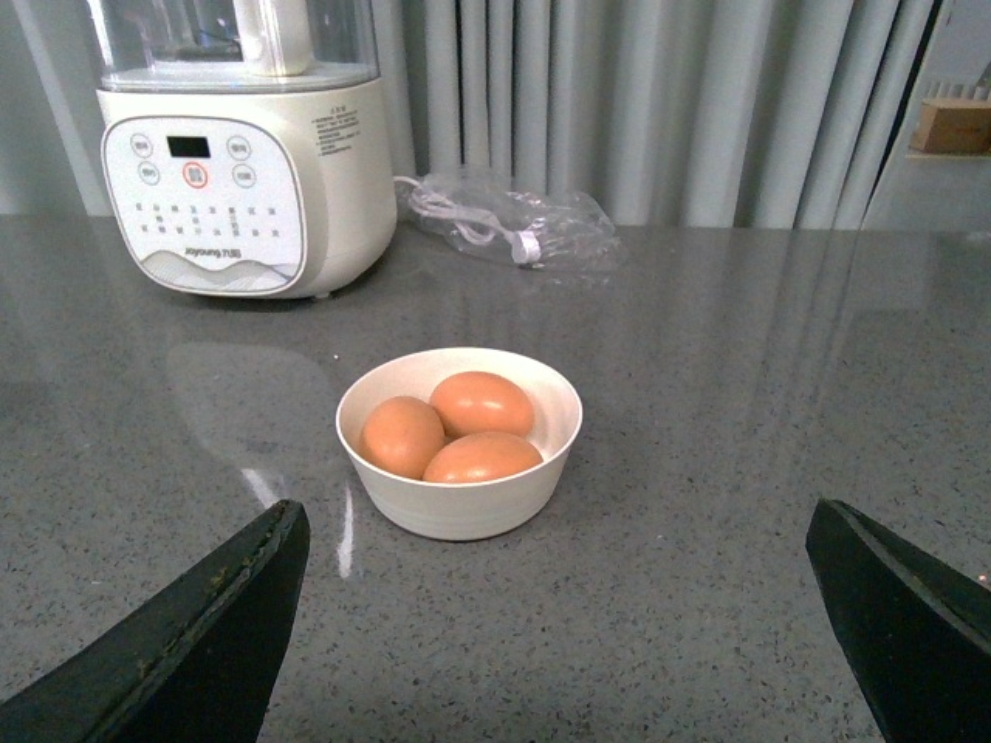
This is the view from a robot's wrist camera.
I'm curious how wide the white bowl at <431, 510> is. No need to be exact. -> Approximately 11cm.
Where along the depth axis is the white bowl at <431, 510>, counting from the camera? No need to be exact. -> Depth: 27cm.
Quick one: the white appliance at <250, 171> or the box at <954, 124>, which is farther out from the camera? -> The more distant is the box.
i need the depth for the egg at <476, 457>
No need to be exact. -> 27cm, roughly.
